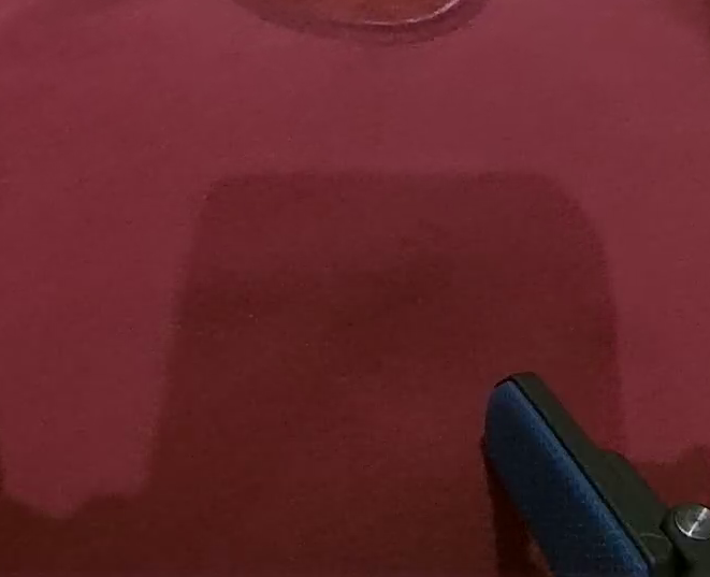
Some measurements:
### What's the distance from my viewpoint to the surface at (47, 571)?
10.1 centimetres

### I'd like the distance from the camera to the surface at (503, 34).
18.6 centimetres

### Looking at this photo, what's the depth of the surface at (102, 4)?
16.6 centimetres

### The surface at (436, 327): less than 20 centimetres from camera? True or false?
True

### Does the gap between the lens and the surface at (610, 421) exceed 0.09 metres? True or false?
True

